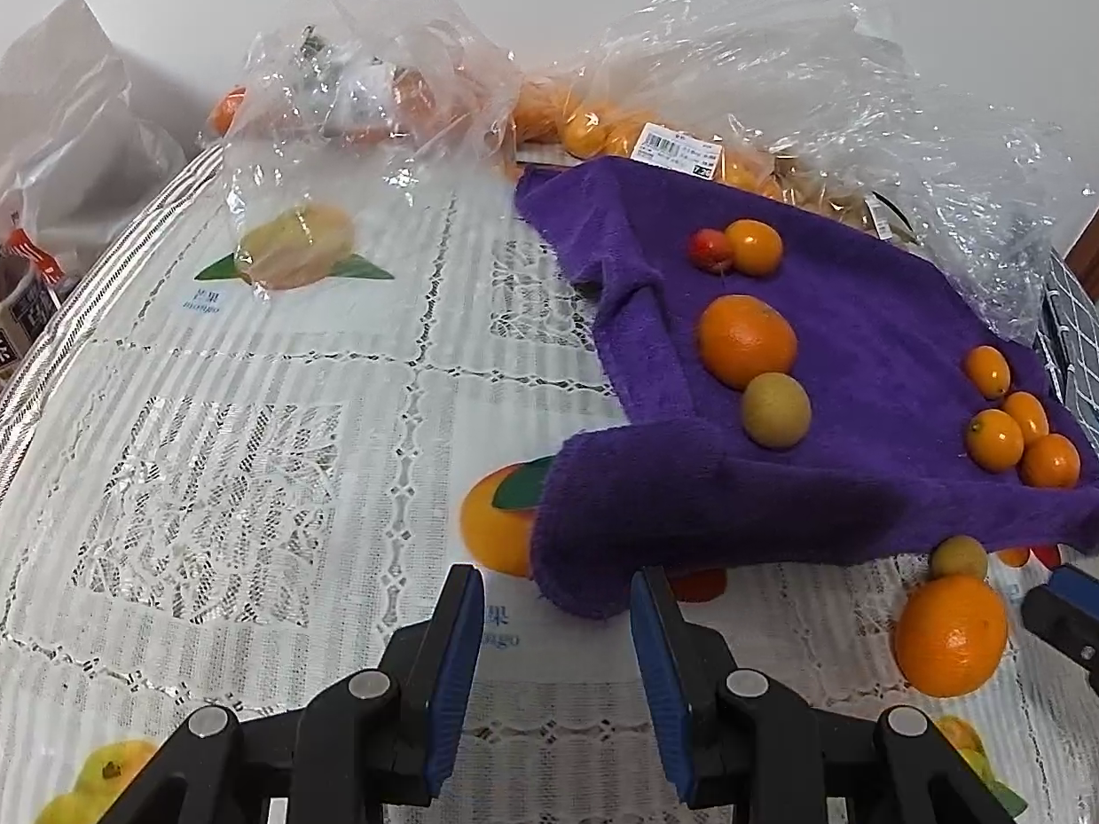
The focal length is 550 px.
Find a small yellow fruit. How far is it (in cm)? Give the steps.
Position in the image: (774, 401)
Edges: (776, 372), (776, 449)
Size in pixels = 449 − 372 = 77 px
Real size ≈ 2.7 cm
Depth = focal length × real size / size in pixels = 550 × 2.7 / 77 = 19.3 cm
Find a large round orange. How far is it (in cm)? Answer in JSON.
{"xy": [744, 337], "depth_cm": 19.4}
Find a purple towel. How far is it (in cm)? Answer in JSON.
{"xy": [676, 490], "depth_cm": 13.3}
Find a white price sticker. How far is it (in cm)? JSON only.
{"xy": [661, 145], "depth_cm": 33.6}
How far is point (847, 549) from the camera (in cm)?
17.0
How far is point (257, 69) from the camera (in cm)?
20.9
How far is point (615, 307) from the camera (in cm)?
17.8
